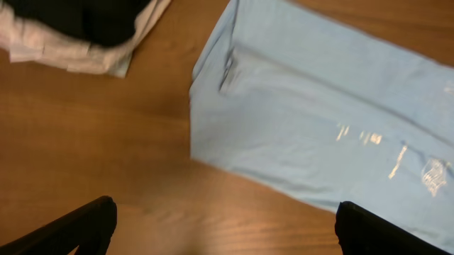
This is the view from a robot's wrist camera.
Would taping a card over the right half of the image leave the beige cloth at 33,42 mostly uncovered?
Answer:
Yes.
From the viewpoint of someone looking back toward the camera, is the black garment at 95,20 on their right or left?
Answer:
Right.
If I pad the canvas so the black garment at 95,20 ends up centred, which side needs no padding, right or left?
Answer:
Right.
